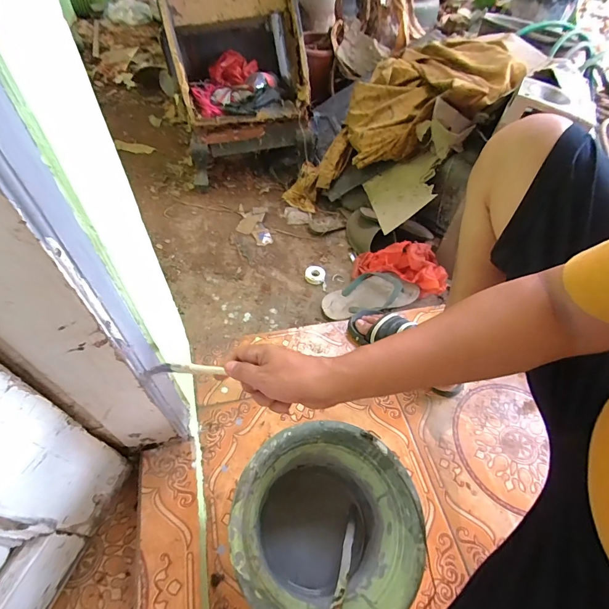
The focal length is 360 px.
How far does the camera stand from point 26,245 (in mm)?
259

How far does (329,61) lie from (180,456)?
1.447 meters

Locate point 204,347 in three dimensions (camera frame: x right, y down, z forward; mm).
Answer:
(-221, 95, 785)

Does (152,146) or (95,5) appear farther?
(95,5)

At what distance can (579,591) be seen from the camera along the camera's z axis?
1.167 feet

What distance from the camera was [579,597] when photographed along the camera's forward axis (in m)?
0.356

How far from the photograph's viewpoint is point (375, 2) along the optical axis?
1.229 meters

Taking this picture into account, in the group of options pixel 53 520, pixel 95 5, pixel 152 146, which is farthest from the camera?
pixel 95 5

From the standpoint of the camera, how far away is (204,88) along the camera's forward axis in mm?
1025

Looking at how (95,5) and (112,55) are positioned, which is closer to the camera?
(112,55)

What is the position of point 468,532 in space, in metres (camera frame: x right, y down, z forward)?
(0.276, 0.384, 0.598)

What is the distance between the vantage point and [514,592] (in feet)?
1.258

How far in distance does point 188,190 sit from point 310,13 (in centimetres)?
123.1

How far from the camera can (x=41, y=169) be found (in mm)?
259

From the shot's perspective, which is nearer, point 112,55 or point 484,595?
point 484,595

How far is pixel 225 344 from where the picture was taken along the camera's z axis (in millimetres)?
786

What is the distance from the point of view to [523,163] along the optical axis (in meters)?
0.433

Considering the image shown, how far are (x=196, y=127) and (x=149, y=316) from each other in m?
0.683

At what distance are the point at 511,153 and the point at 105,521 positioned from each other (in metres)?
0.820

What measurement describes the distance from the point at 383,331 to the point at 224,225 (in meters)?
0.574

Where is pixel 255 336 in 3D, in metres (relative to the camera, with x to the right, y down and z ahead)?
(-0.110, 0.071, 0.797)

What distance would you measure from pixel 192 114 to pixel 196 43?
516 millimetres

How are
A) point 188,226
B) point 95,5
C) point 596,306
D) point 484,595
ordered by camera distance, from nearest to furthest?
point 596,306, point 484,595, point 188,226, point 95,5
